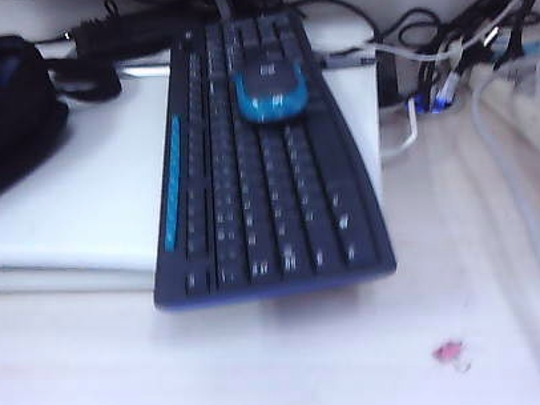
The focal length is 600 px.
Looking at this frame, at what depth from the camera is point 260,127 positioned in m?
0.481

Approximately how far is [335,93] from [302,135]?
13.3cm

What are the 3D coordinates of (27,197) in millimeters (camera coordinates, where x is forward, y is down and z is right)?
(490, -3, -195)

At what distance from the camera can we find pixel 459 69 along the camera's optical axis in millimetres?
655

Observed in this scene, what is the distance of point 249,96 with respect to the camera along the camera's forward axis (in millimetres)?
469

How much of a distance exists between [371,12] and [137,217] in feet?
1.414

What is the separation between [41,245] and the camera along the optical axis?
44.0cm

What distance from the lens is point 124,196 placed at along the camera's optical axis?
47.4 cm

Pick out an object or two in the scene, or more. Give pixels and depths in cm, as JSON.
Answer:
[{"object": "keyboard", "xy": [262, 167], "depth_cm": 44.1}]

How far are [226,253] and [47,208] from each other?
18.4 centimetres

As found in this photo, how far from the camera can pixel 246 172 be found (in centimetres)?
43.3

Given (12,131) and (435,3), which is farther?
(435,3)

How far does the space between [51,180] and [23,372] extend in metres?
0.166

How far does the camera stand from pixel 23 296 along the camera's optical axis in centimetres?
47.4

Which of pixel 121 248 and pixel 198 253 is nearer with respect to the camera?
pixel 198 253

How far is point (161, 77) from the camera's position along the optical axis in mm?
659

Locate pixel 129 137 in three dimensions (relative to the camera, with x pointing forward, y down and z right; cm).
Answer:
(55.4, -5.8, -12.7)
